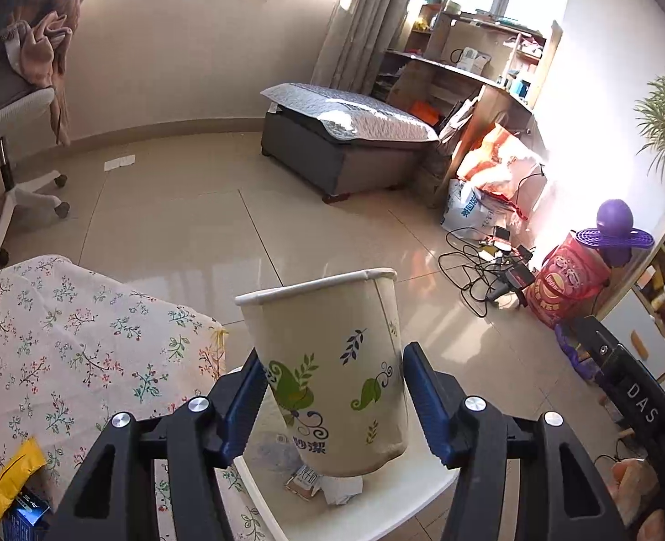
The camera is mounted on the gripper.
What's nearer the camera in this picture, the point at (x=395, y=260) or the paper cup at (x=332, y=371)?
a. the paper cup at (x=332, y=371) b. the point at (x=395, y=260)

a.

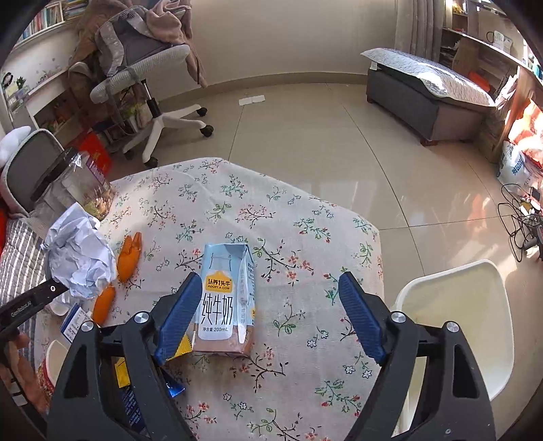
What's nearer the camera in this picture, the point at (x=330, y=366) or the floral tabletop at (x=305, y=210)?
a. the point at (x=330, y=366) b. the floral tabletop at (x=305, y=210)

a.

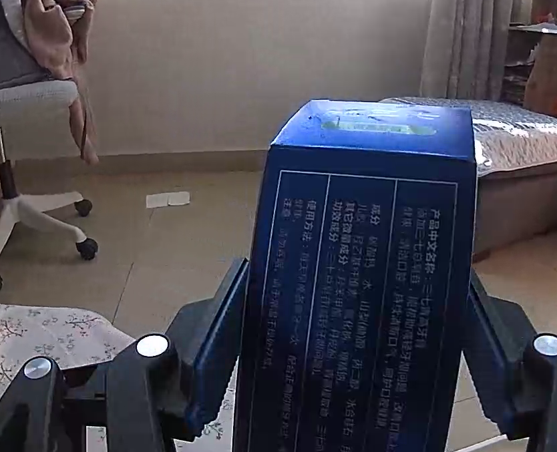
What's nearer the camera in this picture, the dark blue carton at (x=354, y=317) or the point at (x=163, y=54)?
a. the dark blue carton at (x=354, y=317) b. the point at (x=163, y=54)

a.

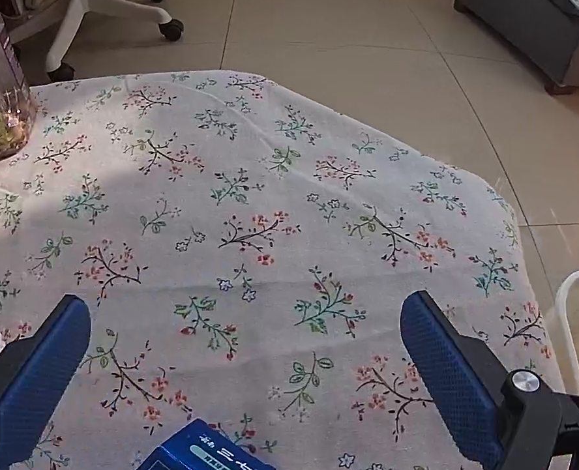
What's nearer the camera in this picture, the floral tablecloth at (x=188, y=182) or the point at (x=186, y=469)?
a. the point at (x=186, y=469) b. the floral tablecloth at (x=188, y=182)

a.

